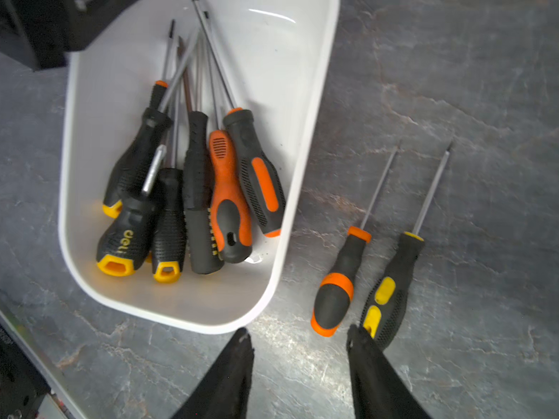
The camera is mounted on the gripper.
How much must you move, and which ways, to put your fingers on the orange-collared screwdriver at (260, 182) in cm?
Left: 2.9 cm, up: 2.4 cm, forward: 10.6 cm.
Should the hand be moved left or right to match up with the storage box at (274, 37)?
Left.
How far do you have to raise or lower the gripper, in its own frame, to point straight at the storage box at (274, 37) in cm?
Up: 11.9 cm.
Distance from the jaw tips to the storage box at (274, 37) along the approach axis in cm?
18.3 cm.
